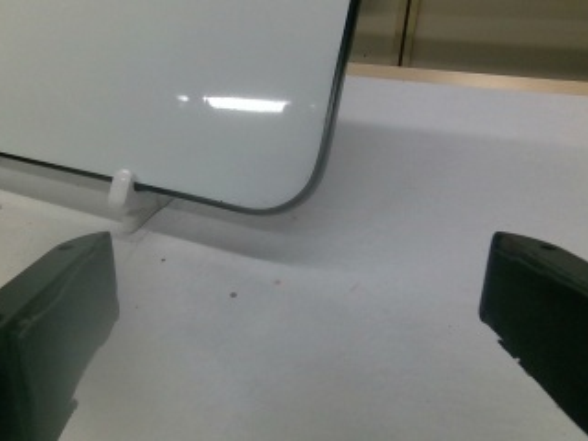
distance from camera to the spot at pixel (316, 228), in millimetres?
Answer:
224 millimetres
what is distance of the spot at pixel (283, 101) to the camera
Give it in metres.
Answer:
0.192 metres
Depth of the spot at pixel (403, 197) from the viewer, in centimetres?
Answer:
24.7 centimetres
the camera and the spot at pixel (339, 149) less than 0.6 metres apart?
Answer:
Yes
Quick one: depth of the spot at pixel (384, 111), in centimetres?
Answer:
33.9 centimetres
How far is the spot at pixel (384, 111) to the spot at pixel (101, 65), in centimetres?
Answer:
22.0 centimetres
